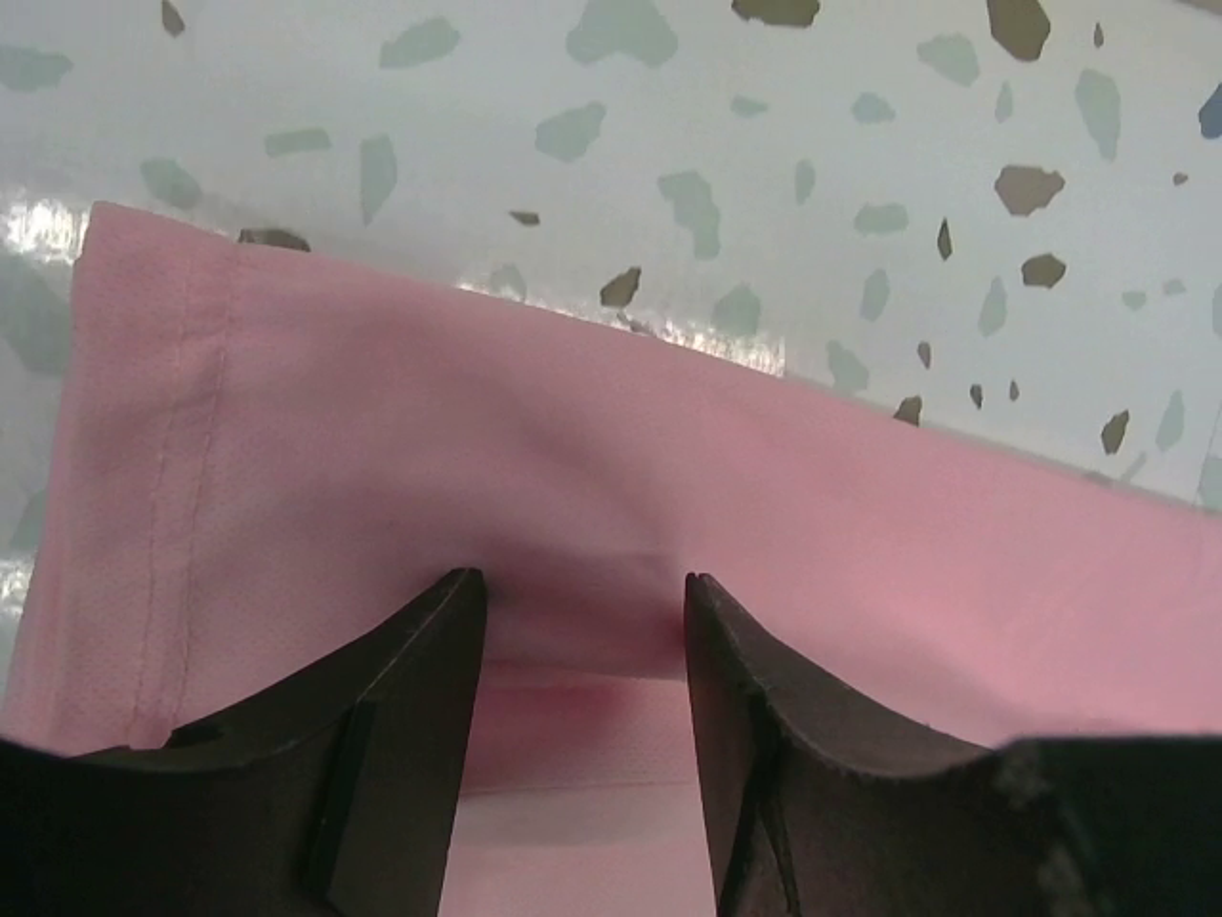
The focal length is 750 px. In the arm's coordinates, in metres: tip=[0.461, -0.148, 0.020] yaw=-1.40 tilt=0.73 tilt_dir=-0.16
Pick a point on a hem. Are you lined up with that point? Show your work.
Hem: at (186, 459)
Spot straight below the gripper: (575, 579)
Gap right in the image ≈ -0.070 m
Gap up in the image ≈ 0.027 m
Image right, in the arm's axes = (cos(yaw), sin(yaw)) = (cos(-1.40), sin(-1.40)) = (0.170, -0.985)
Image up, in the arm's axes = (-sin(yaw), cos(yaw)) = (0.985, 0.170)
Move = gap right · image right + gap up · image up = -0.070 · (0.170, -0.985) + 0.027 · (0.985, 0.170) = (0.015, 0.074) m
Target = tip + move = (0.461, -0.148) + (0.015, 0.074) = (0.476, -0.074) m
Distance to move = √(0.015² + 0.074²) = 0.076 m
Lined up (within 0.02 m)? 0.076 ≥ 0.02, so no
